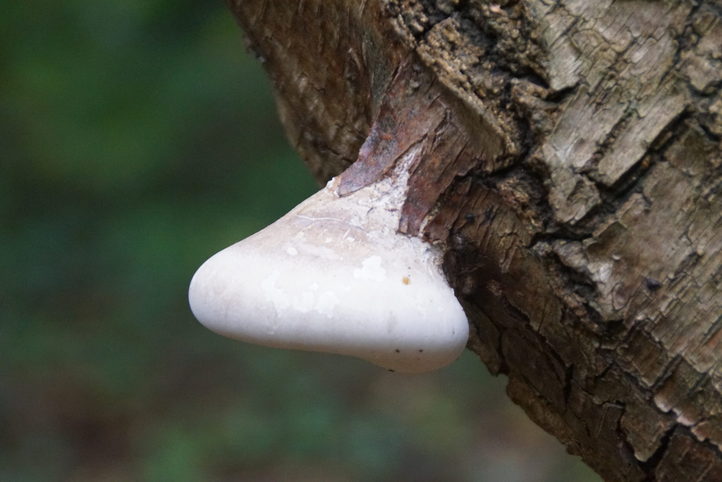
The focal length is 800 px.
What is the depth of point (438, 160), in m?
0.282
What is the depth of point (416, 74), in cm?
28.5
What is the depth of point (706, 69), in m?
0.242
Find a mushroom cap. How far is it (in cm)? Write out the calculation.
Position in the image: (336, 287)
Opposite edges: (199, 268), (461, 309)
Apparent size = sqrt((461 - 199)^2 + (309 - 268)^2) = 265 px
Real size ≈ 8.5 cm
Depth = focal length * real size / apparent size = 800 * 8.5 / 265 = 25.7 cm
